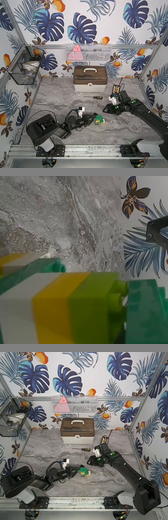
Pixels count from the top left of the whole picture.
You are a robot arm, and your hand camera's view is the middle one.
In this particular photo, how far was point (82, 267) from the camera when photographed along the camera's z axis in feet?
1.165

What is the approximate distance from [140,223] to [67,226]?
0.394 m

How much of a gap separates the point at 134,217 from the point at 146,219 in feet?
0.132

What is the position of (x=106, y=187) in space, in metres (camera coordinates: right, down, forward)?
(0.049, -0.157, 0.459)

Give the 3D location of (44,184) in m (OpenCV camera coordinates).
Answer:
(-0.043, -0.085, 0.258)

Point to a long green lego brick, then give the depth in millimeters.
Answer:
(147, 323), 79 millimeters

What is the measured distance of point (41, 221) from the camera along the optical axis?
10.00 inches

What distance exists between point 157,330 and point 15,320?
0.248ft

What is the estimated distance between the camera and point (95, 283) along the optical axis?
0.125 metres

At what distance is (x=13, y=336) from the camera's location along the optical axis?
126 millimetres

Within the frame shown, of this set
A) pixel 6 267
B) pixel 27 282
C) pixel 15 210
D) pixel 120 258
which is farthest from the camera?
pixel 120 258

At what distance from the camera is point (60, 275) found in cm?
14.5

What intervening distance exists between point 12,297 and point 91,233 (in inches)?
10.78

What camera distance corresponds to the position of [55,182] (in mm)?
276

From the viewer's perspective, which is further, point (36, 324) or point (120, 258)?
point (120, 258)

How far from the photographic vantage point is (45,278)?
0.143m

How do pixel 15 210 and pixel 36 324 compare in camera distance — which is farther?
pixel 15 210

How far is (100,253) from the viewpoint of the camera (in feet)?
1.408
